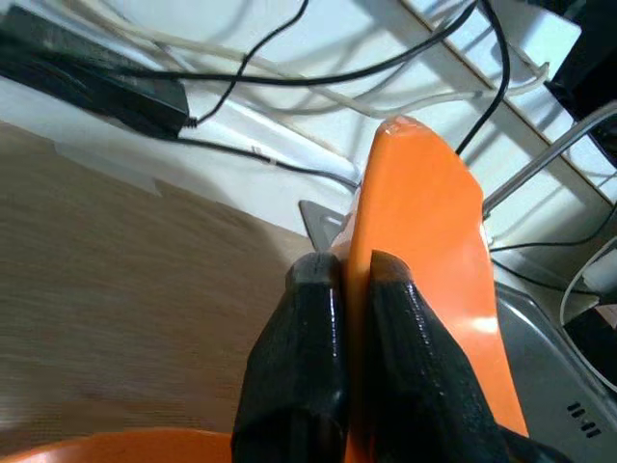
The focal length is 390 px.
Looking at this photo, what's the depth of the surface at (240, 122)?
In camera coordinates, the surface at (240, 122) has a depth of 40.6 cm.
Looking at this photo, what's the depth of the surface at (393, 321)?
In camera coordinates, the surface at (393, 321) has a depth of 6.7 cm.
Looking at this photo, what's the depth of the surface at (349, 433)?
In camera coordinates, the surface at (349, 433) has a depth of 7.1 cm.
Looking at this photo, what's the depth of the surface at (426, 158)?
In camera coordinates, the surface at (426, 158) has a depth of 13.5 cm.
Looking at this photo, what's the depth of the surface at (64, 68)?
In camera coordinates, the surface at (64, 68) has a depth of 27.6 cm.
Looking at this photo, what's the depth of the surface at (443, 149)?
In camera coordinates, the surface at (443, 149) has a depth of 14.6 cm.
